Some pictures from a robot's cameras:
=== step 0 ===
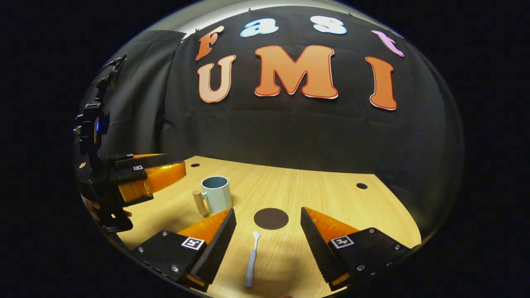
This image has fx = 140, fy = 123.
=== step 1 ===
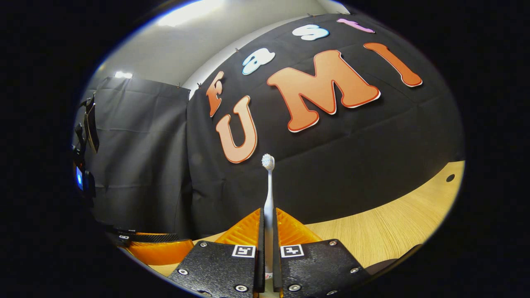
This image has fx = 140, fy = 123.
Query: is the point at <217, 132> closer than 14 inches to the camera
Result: No
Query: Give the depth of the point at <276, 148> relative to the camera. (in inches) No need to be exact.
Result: Close to 21 inches.
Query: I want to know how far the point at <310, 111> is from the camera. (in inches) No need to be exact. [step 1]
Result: The point at <310, 111> sits about 17 inches away.
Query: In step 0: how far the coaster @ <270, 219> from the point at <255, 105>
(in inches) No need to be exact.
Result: I'd say 21 inches.
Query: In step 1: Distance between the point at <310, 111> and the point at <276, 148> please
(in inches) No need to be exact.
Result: Around 8 inches, point to point.
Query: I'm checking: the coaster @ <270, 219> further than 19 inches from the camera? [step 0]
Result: No
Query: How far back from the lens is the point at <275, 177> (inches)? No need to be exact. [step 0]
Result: Roughly 20 inches.
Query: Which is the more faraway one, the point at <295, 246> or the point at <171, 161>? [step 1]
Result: The point at <171, 161> lies farther out.
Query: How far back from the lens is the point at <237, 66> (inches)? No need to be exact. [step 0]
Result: Looks like 21 inches.
